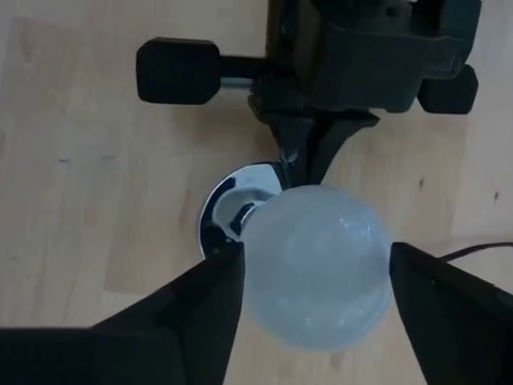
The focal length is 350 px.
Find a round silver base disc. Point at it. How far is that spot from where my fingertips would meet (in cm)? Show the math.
Where the fingertips would meet: at (316, 254), depth ≈ 10.9 cm
Round silver base disc: at (252, 185), depth ≈ 24.8 cm
Forward = object depth - fingertip depth = 24.8 - 10.9 = 13.9 cm
Right of the fingertips ≈ -3.2 cm
Down from the fingertips ≈ -2.5 cm
Straight-line distance = √(forward² + right² + down²) = √(13.9² + (-3.2)² + (-2.5)²) = 14.5 cm
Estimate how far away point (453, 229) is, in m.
0.285
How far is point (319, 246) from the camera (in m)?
0.114
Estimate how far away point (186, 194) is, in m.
0.248
